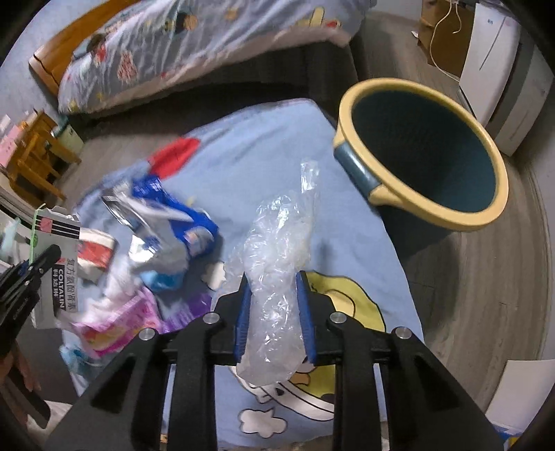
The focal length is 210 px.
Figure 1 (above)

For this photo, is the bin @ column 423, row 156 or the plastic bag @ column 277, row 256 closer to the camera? The plastic bag is nearer the lens.
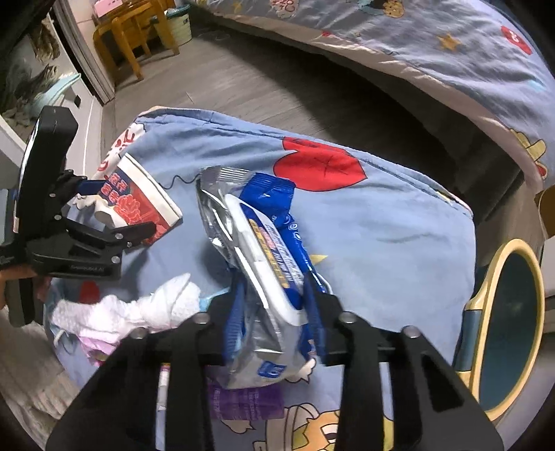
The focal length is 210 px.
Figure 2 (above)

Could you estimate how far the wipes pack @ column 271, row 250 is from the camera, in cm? 12.5 centimeters or so.
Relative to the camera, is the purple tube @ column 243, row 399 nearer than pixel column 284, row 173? Yes
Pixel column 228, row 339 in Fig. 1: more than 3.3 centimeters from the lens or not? Yes
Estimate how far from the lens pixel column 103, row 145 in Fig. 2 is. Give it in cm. 57.9 centimeters or so.
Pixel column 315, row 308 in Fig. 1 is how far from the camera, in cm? Somewhere near 8.5 centimeters.
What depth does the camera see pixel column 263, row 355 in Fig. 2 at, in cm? Its depth is about 8.8 centimeters.
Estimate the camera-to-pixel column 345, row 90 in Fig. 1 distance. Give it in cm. It's roughly 40.5 centimeters from the lens.
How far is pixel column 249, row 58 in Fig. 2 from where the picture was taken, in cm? The camera is 70.6 centimeters from pixel column 249, row 58 in Fig. 2.
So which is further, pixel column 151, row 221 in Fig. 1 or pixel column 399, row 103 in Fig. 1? Pixel column 399, row 103 in Fig. 1 is deeper.
